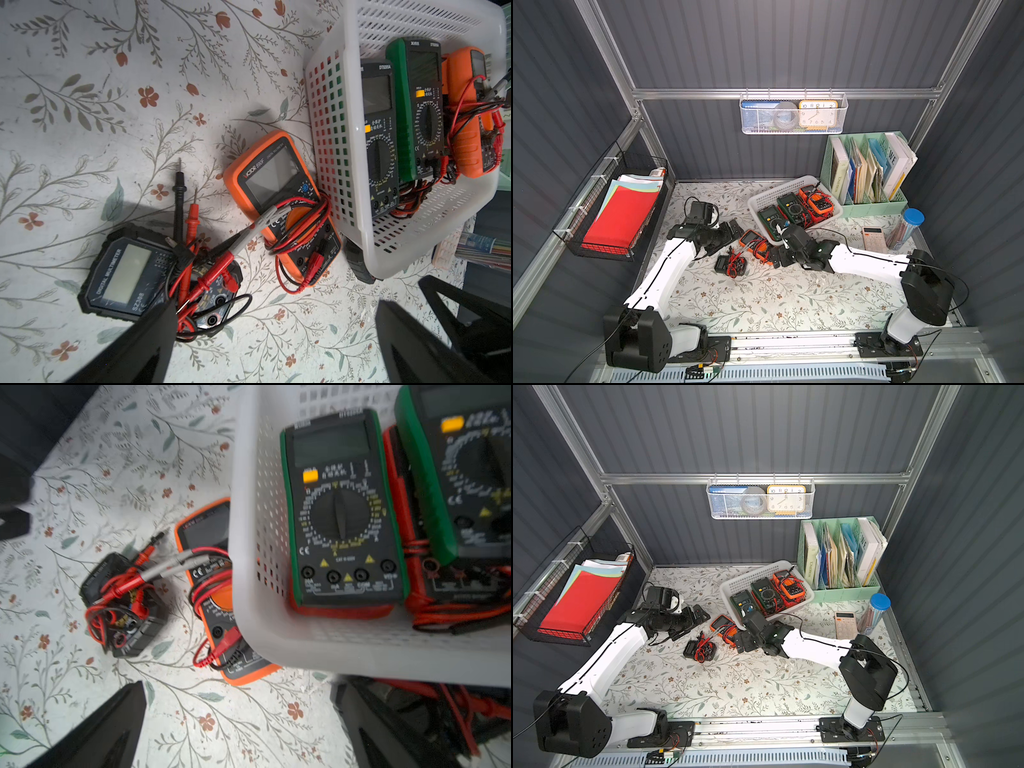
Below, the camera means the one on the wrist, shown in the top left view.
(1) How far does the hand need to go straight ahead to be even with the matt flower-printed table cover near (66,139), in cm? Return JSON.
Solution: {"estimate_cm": 10.1}
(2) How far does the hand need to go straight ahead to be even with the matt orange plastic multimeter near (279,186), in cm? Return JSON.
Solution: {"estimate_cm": 13.6}
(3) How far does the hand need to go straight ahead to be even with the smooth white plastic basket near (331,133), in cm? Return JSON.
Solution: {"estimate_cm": 16.9}
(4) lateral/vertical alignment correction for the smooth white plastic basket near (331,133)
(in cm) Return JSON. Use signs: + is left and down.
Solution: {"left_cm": -6.3, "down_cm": -3.6}
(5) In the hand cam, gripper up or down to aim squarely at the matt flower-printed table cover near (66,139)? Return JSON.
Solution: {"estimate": "up"}
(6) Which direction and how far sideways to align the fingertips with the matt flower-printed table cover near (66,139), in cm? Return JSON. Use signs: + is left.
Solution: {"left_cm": 15.8}
